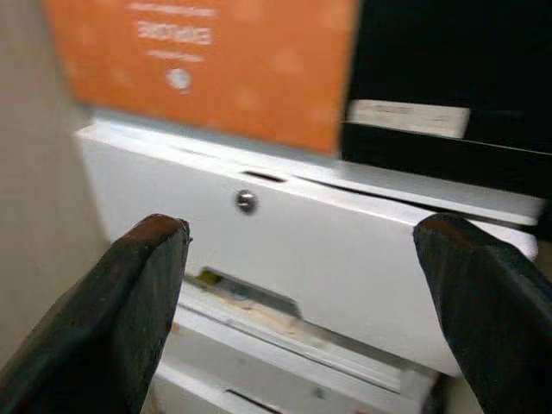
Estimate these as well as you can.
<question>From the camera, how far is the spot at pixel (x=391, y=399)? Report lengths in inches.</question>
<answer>14.4 inches</answer>
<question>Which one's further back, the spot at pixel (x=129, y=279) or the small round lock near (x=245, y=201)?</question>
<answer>the small round lock near (x=245, y=201)</answer>
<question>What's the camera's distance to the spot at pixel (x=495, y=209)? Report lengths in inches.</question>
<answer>9.5 inches</answer>
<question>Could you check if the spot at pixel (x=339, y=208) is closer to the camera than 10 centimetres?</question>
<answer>no</answer>
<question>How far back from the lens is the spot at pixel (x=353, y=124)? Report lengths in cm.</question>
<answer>24.8 centimetres</answer>
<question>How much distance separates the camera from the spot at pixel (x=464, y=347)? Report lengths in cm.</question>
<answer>7.6 centimetres</answer>
